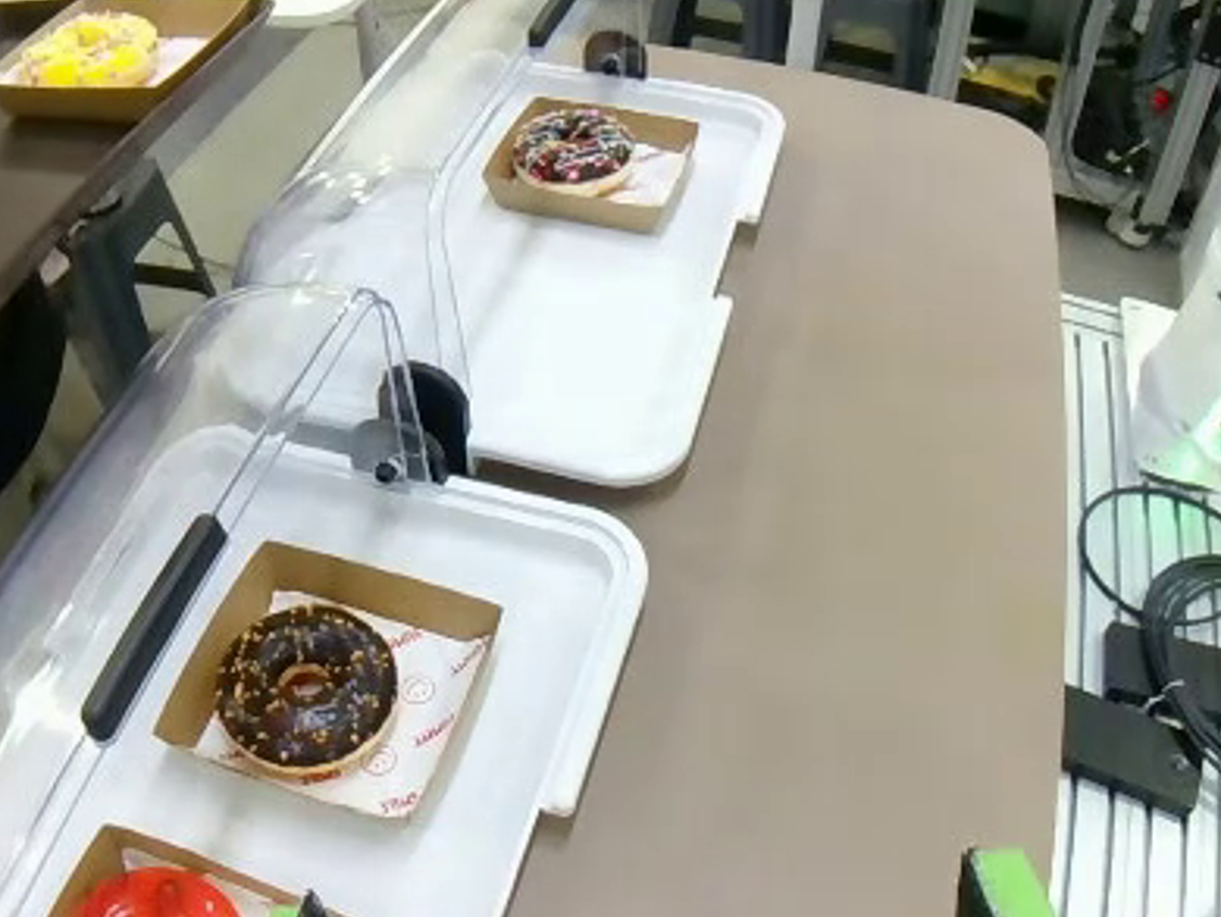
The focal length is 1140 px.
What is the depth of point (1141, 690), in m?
0.735
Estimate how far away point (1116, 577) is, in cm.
81.1
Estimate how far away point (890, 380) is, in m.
0.728
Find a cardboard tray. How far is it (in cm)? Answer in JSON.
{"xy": [211, 20], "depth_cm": 63.7}
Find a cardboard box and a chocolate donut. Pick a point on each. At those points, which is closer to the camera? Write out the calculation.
Cardboard box: pixel (668, 133), depth ~ 87.0 cm
Chocolate donut: pixel (308, 680), depth ~ 55.7 cm
Compare the depths: 55.7 < 87.0
Answer: chocolate donut
